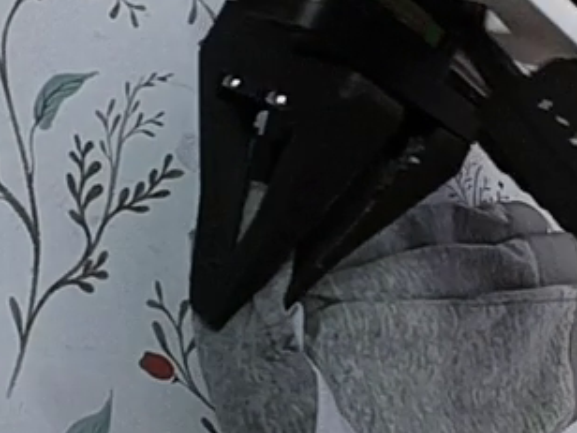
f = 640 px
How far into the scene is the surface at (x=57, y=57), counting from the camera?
approx. 198 mm
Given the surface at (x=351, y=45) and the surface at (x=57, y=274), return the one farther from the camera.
the surface at (x=57, y=274)
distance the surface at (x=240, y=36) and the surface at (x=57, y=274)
approx. 83 mm
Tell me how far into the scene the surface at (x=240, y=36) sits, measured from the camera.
approx. 162 mm
